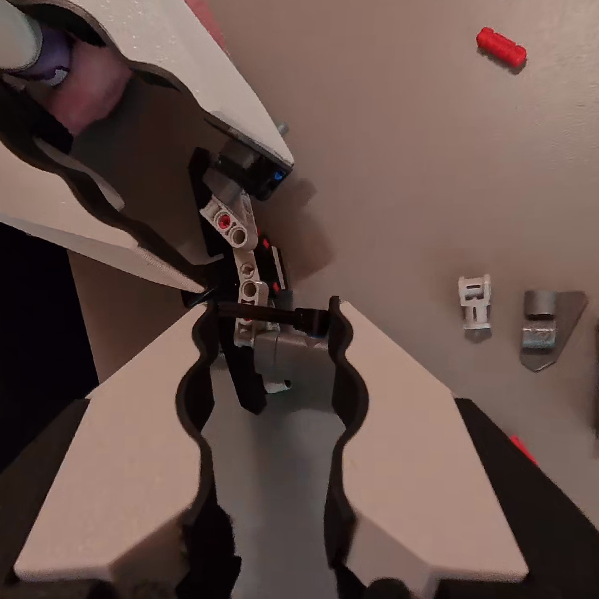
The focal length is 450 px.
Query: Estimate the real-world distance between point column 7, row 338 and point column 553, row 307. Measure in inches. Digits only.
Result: 9.7
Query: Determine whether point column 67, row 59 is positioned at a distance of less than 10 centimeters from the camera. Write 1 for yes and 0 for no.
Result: 0
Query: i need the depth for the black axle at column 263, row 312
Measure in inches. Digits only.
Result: 5.6
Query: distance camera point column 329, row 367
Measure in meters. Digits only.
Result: 0.142
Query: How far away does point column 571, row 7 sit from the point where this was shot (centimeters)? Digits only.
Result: 14.0
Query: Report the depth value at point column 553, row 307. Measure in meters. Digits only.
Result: 0.128
